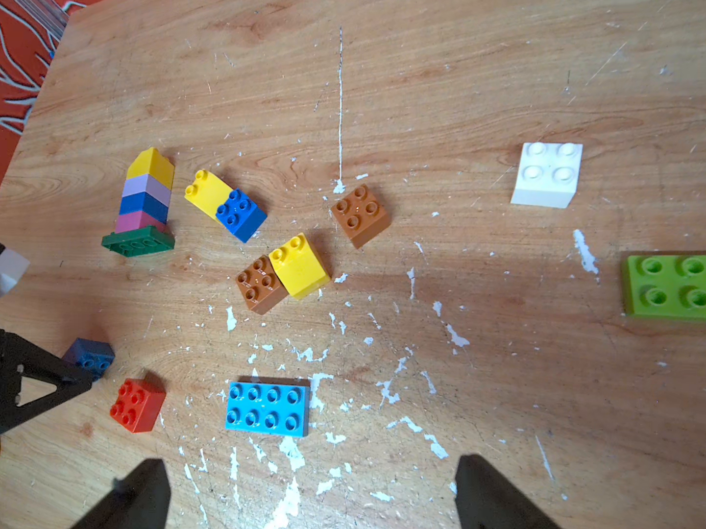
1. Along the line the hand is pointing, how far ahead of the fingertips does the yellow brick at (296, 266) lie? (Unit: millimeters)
166 mm along the approach axis.
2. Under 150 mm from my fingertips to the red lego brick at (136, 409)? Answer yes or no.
No
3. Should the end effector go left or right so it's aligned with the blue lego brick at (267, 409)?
The blue lego brick at (267, 409)? left.
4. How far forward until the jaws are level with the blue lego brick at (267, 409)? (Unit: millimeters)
Looks like 115 mm.
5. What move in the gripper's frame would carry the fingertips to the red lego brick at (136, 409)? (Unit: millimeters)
The fingertips will meet the red lego brick at (136, 409) after a gripper-frame move of 146 mm left, 119 mm down and 138 mm forward.
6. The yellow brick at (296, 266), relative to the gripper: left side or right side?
Left for the yellow brick at (296, 266).
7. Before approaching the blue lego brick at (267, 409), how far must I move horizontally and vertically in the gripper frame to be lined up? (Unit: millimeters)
The gripper should go 33 mm left and 94 mm down.
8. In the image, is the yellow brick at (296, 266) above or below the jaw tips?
In the image, the yellow brick at (296, 266) is above the jaw tips.
